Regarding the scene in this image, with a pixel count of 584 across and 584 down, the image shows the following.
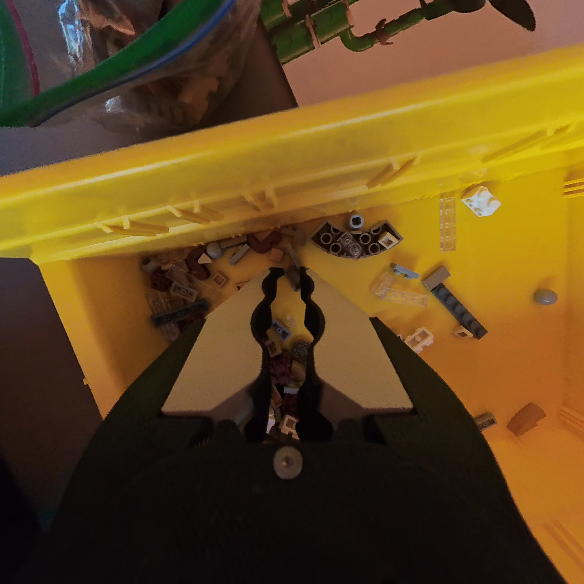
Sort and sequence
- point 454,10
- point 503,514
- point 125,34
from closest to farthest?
point 503,514
point 125,34
point 454,10

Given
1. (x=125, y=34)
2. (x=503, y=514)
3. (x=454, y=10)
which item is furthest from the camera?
(x=454, y=10)

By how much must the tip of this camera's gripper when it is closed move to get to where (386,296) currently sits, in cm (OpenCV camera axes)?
(6.2, 1.6, 0.2)

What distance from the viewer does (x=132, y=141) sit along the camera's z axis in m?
0.141

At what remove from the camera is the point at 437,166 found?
91 mm

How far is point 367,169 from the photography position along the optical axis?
0.078m

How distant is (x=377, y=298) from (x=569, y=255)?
121mm

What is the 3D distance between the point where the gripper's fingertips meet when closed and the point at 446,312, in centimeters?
10.8

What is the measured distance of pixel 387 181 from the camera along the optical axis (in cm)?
9.4

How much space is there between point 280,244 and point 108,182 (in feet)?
0.343

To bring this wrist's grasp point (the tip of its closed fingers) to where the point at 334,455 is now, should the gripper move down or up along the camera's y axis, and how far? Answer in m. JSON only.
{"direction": "down", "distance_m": 0.047}

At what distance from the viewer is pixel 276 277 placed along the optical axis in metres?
0.138

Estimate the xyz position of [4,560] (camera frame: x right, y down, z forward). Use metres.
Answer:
(-0.210, 0.196, 0.179)

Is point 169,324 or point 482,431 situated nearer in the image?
point 169,324

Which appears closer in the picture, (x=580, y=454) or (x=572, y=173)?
(x=572, y=173)

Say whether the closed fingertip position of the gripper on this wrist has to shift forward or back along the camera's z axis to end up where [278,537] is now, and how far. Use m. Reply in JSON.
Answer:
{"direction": "back", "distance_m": 0.112}

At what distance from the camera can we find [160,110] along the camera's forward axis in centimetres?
10.4

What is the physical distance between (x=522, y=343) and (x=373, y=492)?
0.186 meters

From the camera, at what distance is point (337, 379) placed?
0.072 metres

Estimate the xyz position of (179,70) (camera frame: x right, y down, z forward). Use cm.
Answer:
(-3.9, -7.8, 8.6)

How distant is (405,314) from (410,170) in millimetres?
99

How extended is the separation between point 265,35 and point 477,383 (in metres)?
0.252

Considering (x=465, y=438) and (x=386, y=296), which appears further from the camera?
(x=386, y=296)

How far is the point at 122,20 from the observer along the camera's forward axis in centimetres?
6.9

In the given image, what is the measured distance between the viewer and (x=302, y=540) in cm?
4.1

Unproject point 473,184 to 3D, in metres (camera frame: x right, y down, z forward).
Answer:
(0.102, -0.061, 0.138)

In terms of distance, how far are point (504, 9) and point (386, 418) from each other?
0.213 m
